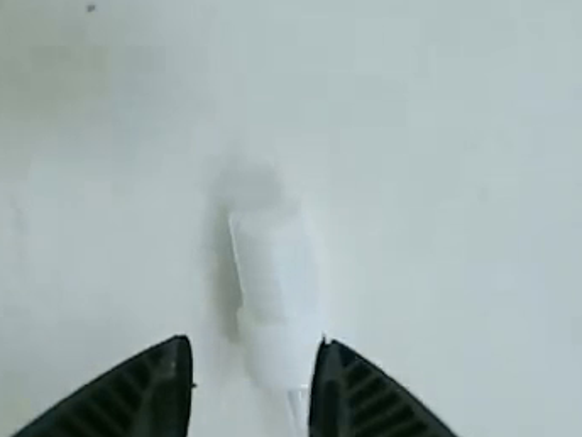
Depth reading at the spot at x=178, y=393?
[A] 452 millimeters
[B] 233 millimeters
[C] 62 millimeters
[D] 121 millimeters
D
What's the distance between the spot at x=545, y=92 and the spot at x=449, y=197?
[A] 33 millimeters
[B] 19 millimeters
A
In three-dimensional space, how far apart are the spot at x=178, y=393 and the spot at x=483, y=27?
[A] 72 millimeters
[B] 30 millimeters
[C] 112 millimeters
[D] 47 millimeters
C
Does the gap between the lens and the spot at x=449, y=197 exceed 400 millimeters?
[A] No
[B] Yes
A
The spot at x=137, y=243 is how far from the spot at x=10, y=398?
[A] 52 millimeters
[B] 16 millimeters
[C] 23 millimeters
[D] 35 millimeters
A
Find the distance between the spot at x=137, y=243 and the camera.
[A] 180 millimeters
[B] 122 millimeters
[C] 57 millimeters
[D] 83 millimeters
A
